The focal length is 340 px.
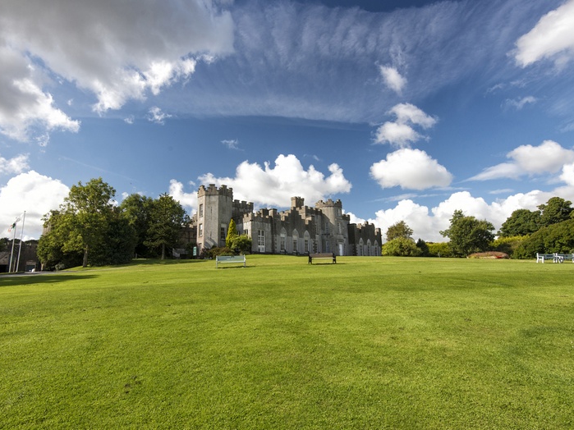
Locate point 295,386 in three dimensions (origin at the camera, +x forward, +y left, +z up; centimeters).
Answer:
(403, -10, -205)

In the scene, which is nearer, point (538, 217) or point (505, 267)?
point (505, 267)

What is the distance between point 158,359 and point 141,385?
2.30 feet

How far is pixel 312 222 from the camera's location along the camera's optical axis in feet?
193

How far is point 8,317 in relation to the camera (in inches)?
279

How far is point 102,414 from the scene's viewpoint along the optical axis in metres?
3.52

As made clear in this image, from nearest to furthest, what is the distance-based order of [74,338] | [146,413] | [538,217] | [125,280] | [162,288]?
1. [146,413]
2. [74,338]
3. [162,288]
4. [125,280]
5. [538,217]

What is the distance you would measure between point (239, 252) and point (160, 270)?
21.6 meters

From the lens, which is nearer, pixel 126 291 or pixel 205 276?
pixel 126 291

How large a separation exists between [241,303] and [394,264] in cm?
1368

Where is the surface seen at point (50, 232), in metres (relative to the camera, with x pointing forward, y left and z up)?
(38.38, 27.02, -2.06)

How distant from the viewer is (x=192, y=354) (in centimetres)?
493

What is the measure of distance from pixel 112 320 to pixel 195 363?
3.05 meters

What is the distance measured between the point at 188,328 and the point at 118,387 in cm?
212

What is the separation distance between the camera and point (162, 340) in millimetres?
5507

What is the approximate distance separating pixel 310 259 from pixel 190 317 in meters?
15.2

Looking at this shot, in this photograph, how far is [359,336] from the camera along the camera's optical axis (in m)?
5.66

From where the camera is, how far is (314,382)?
4138 millimetres

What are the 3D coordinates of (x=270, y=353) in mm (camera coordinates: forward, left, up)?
(4965, 244, -2038)

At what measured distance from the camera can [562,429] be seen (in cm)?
325

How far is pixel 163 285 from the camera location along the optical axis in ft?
37.0

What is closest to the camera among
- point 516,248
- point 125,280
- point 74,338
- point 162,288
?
point 74,338

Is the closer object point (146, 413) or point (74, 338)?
point (146, 413)
